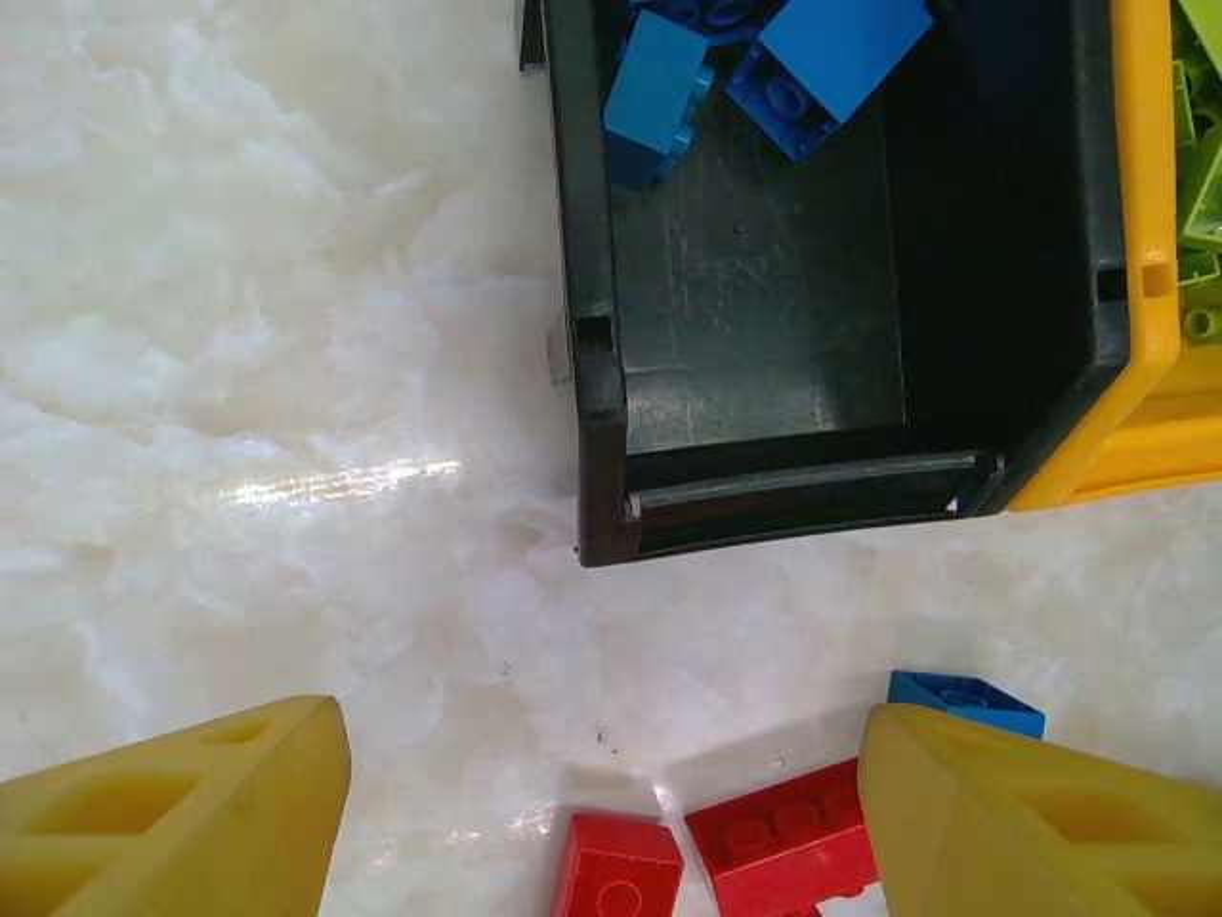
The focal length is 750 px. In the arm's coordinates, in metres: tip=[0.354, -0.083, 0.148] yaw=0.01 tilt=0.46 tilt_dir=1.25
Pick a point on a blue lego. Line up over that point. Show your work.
Blue lego: at (663, 81)
Where the gripper would land: (532, 567)
Gap right in the picture: about 0.029 m
Gap up in the picture: about 0.129 m
Picture right, in the arm's axes = (cos(yaw), sin(yaw)) = (cos(0.01), sin(0.01)) = (1.000, 0.010)
Picture up, in the arm's axes = (-sin(yaw), cos(yaw)) = (-0.010, 1.000)
Move = gap right * picture right + gap up * picture up = 0.029 * (1.000, 0.010) + 0.129 * (-0.010, 1.000) = (0.028, 0.129) m
Goal = tip + move = (0.354, -0.083) + (0.028, 0.129) = (0.382, 0.046) m
Distance to move = sqrt(0.028^2 + 0.129^2) = 0.132 m
Lined up to begin with (within 0.02 m)? 0.132 >= 0.02, so no
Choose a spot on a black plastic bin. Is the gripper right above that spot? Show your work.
Black plastic bin: at (860, 335)
Where the gripper would land: (532, 567)
Gap right in the picture: about 0.100 m
Gap up in the picture: about 0.072 m
Picture right, in the arm's axes = (cos(yaw), sin(yaw)) = (cos(0.01), sin(0.01)) = (1.000, 0.010)
Picture up, in the arm's axes = (-sin(yaw), cos(yaw)) = (-0.010, 1.000)
Move = gap right * picture right + gap up * picture up = 0.100 * (1.000, 0.010) + 0.072 * (-0.010, 1.000) = (0.099, 0.073) m
Goal = tip + move = (0.354, -0.083) + (0.099, 0.073) = (0.453, -0.010) m
Distance to move = sqrt(0.099^2 + 0.073^2) = 0.123 m
Lined up (within 0.02 m)? 0.123 >= 0.02, so no
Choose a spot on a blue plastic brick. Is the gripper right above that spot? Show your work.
Blue plastic brick: at (969, 698)
Where the gripper would land: (532, 567)
Gap right in the picture: about 0.132 m
Gap up in the picture: about -0.039 m
Picture right, in the arm's axes = (cos(yaw), sin(yaw)) = (cos(0.01), sin(0.01)) = (1.000, 0.010)
Picture up, in the arm's axes = (-sin(yaw), cos(yaw)) = (-0.010, 1.000)
Move = gap right * picture right + gap up * picture up = 0.132 * (1.000, 0.010) + (-0.039) * (-0.010, 1.000) = (0.132, -0.038) m
Goal = tip + move = (0.354, -0.083) + (0.132, -0.038) = (0.486, -0.121) m
Distance to move = sqrt(0.132^2 + (-0.038)^2) = 0.137 m
Lined up (within 0.02 m)? 0.137 >= 0.02, so no
